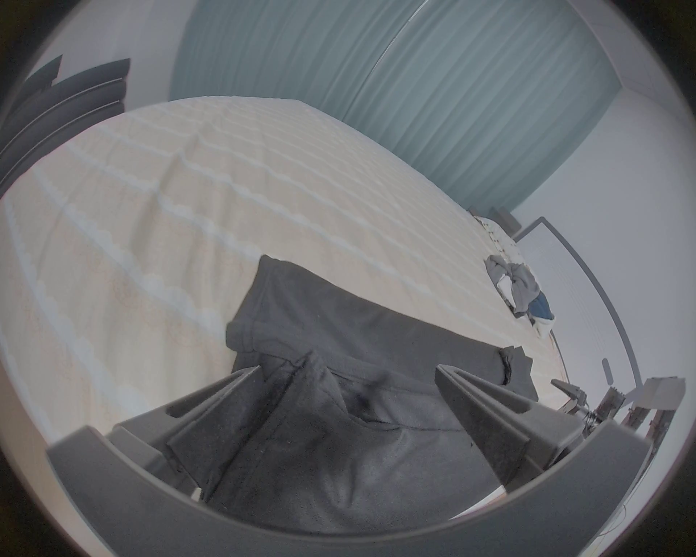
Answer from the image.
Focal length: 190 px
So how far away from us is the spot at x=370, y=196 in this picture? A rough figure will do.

15 inches

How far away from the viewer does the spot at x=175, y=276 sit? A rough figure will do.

5 inches

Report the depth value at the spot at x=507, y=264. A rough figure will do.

22 inches

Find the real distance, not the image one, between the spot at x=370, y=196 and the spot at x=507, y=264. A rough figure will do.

23 inches

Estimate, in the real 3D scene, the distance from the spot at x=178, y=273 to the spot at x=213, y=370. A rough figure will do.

3 inches

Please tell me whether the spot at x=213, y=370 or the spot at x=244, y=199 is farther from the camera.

the spot at x=244, y=199

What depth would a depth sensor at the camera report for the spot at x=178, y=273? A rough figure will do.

5 inches

